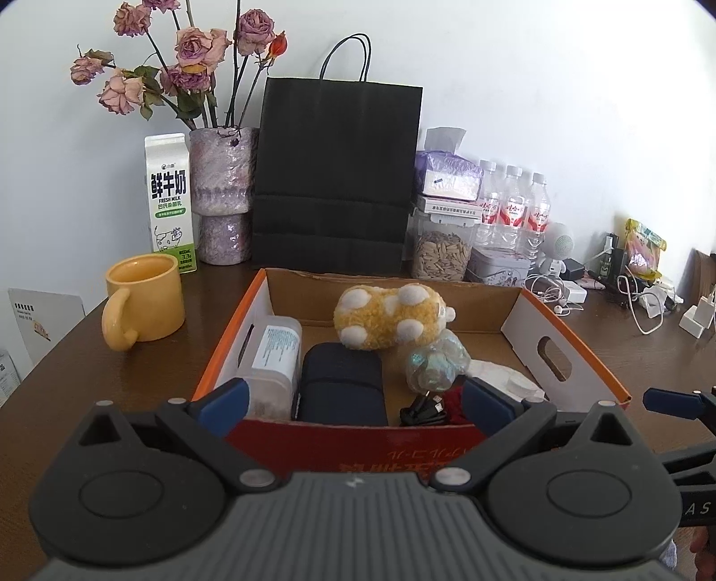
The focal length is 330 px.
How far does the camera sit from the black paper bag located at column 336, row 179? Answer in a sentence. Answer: The black paper bag located at column 336, row 179 sits 505 mm from the camera.
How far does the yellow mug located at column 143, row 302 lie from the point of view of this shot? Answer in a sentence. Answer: From the lens, the yellow mug located at column 143, row 302 is about 310 mm away.
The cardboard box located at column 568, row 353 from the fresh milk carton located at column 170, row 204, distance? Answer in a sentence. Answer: The distance from the cardboard box located at column 568, row 353 to the fresh milk carton located at column 170, row 204 is 572 mm.
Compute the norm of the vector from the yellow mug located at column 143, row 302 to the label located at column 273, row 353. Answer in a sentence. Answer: Measured in 3D, the distance from the yellow mug located at column 143, row 302 to the label located at column 273, row 353 is 188 mm.
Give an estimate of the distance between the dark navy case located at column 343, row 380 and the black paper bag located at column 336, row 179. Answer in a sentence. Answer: The 3D distance between the dark navy case located at column 343, row 380 and the black paper bag located at column 336, row 179 comes to 348 mm.
